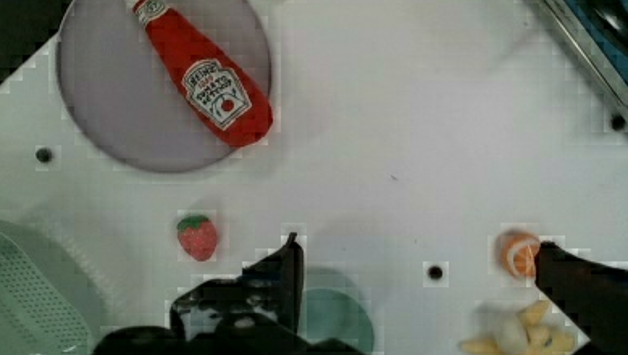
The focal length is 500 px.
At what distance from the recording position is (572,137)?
23.10 inches

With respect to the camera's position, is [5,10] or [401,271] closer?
[401,271]

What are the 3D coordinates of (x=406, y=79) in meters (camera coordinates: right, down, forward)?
(0.108, -0.115, 0.585)

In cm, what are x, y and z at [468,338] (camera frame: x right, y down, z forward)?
(17.9, 18.5, 58.0)

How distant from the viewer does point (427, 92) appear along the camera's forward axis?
586 mm

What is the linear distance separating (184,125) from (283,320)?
478mm

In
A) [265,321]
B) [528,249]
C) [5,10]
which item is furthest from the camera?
[5,10]

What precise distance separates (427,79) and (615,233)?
11.14 inches

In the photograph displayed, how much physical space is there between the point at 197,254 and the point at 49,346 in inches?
7.09

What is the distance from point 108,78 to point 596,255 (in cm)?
59.2

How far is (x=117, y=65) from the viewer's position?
55.8 cm

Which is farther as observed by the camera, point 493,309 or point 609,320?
point 493,309

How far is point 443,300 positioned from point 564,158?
0.220 m

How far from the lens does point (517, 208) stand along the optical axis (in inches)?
23.14

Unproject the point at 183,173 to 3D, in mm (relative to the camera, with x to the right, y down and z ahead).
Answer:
(-151, -5, 579)

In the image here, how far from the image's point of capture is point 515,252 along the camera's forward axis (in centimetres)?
57.5

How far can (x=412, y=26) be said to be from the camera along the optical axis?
1.919 ft

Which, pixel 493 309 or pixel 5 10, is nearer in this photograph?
pixel 493 309

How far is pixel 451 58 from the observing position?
0.584 meters

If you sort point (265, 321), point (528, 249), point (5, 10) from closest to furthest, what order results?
point (265, 321), point (528, 249), point (5, 10)

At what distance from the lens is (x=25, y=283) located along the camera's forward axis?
0.544m

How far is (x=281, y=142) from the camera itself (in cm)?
58.7

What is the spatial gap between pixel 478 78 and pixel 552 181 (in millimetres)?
151
